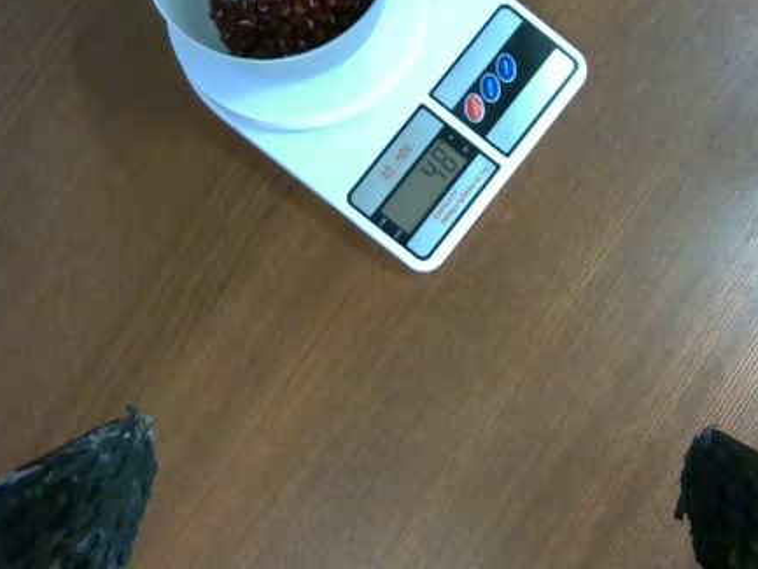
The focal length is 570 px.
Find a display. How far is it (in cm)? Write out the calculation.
Pixel: (429, 181)
Endpoints: (394, 223), (453, 149)
Size in pixels = sqrt((453 - 394)^2 + (223 - 149)^2) = 95 px
True size: about 5.2 cm
Depth = focal length * true size / size in pixels = 570 * 5.2 / 95 = 31.2 cm
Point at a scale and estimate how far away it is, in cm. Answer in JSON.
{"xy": [405, 132], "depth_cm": 31.1}
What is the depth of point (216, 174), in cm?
33.8
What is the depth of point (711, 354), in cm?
31.3
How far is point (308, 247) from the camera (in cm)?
33.0
